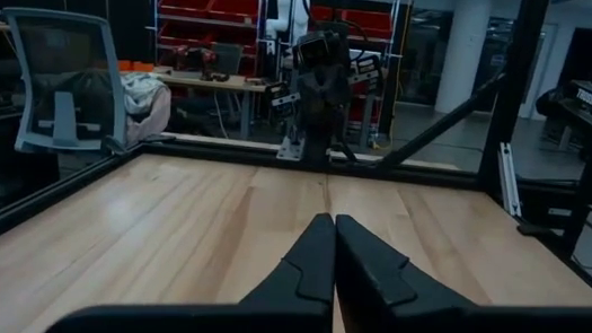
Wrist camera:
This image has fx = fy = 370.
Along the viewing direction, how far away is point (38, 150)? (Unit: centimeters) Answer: ~185.6 centimeters
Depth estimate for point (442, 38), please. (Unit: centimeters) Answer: ~473.6 centimeters
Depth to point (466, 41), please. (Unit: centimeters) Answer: ~467.5 centimeters
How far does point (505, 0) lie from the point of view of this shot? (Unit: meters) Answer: ~4.578 meters
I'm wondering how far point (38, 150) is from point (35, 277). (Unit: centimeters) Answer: ~180.3 centimeters
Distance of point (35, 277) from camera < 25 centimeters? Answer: no
